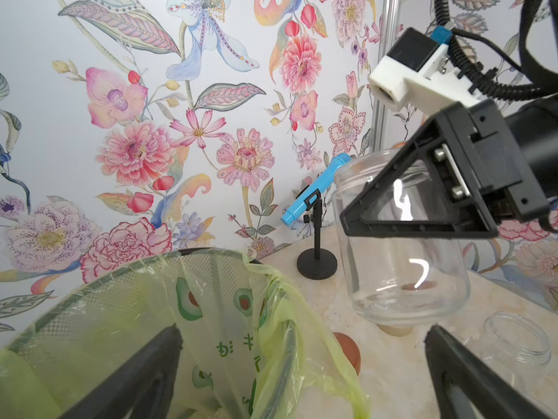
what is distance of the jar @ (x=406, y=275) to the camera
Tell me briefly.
It's about 5.7 inches away.
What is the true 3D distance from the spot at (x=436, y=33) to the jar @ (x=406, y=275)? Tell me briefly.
My estimate is 6.3 inches.
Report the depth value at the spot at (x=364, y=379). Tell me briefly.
It's about 17.0 inches away.
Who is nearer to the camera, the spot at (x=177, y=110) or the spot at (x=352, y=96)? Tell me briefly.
The spot at (x=177, y=110), I think.
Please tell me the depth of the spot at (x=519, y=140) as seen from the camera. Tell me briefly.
It's about 5.0 inches away.
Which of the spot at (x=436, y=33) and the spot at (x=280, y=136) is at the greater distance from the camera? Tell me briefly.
The spot at (x=280, y=136) sits farther back.
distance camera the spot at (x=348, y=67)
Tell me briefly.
The camera is 27.2 inches from the spot at (x=348, y=67).
